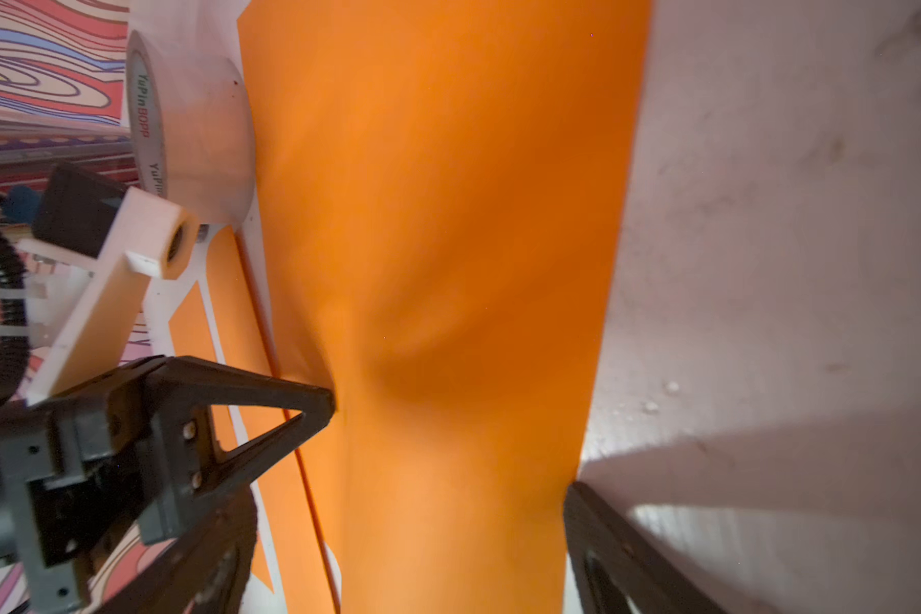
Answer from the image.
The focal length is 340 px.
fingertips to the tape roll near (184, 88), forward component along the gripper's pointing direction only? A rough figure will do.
About 0.14m.
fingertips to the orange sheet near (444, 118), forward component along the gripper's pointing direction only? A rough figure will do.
About 0.05m.
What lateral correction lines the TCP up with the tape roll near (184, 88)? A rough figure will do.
Left by 0.12m.
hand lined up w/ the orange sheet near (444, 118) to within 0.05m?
No.
